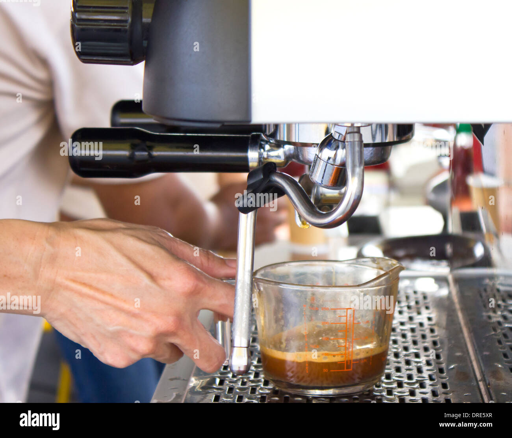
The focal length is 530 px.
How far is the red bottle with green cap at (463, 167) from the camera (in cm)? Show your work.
Edges: (462, 132), (462, 211)
Actual size ≈ 11.6 cm
Apparent size = 211 - 132 = 79 px
Depth = focal length × actual size / apparent size = 530 × 11.6 / 79 = 77.8 cm
